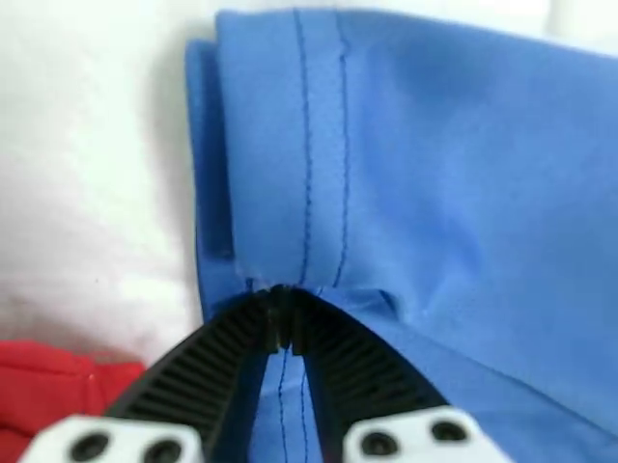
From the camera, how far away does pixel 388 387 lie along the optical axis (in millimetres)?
88

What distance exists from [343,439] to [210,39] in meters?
0.088

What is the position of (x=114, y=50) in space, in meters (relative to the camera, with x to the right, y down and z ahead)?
(-0.044, -0.041, 0.099)

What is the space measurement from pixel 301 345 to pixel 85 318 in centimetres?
6.8

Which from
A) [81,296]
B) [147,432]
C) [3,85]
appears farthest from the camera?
[81,296]

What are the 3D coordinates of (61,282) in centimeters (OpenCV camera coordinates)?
(-7.1, 1.4, 12.5)

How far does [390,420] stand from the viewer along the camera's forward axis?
0.077 meters

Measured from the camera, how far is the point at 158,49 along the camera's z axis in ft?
0.329

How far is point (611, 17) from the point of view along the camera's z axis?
0.120 metres

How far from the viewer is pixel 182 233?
12.2cm

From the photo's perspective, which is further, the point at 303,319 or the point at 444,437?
the point at 303,319

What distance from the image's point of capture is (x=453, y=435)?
0.076 m

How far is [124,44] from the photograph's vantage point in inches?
3.89

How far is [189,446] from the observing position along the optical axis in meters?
0.071

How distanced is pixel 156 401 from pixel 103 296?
57 millimetres

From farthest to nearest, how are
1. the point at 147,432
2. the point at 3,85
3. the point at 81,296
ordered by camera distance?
the point at 81,296 → the point at 3,85 → the point at 147,432

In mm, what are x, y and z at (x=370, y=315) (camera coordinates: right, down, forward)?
(20, 28, 144)

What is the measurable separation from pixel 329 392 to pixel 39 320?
9.5 centimetres

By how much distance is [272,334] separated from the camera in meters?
0.118

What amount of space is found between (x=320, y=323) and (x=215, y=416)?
0.119 ft

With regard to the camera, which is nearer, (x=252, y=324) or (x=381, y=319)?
(x=252, y=324)

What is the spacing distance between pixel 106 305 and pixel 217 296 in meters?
0.034

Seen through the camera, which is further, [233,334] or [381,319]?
[381,319]
